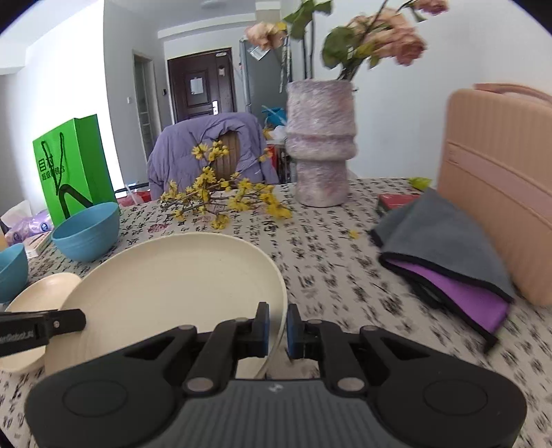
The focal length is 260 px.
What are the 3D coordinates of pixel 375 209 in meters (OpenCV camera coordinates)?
(0.183, -0.074, 0.449)

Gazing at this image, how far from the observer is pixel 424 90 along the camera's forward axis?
1.725ft

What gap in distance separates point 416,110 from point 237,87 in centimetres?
424.9

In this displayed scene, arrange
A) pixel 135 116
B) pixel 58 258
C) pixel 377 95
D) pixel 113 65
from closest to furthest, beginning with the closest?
pixel 58 258
pixel 377 95
pixel 113 65
pixel 135 116

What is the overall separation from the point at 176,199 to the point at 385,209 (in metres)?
0.391

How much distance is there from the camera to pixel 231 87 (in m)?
3.873

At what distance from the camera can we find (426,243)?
26.5 centimetres

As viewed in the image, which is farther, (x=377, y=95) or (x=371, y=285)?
(x=377, y=95)

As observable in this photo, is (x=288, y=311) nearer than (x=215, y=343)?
No

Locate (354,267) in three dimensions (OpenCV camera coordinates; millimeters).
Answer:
(99, 24, 317)

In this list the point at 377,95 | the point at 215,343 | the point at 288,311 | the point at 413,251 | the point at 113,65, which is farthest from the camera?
the point at 113,65

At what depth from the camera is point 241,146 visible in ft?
3.319

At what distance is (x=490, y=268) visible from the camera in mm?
198

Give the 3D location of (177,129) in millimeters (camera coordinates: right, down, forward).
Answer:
(-454, -544, 1015)

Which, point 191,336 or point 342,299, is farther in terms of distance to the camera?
point 342,299

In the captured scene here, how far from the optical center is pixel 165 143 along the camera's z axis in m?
1.022

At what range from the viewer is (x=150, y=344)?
0.073m

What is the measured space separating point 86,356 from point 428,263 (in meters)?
0.329

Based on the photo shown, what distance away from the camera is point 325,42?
12.20 inches

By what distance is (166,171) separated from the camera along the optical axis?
41.21 inches

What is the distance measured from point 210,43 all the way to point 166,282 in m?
4.929

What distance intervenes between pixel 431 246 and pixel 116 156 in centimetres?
296.0

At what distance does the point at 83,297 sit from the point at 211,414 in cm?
19.0
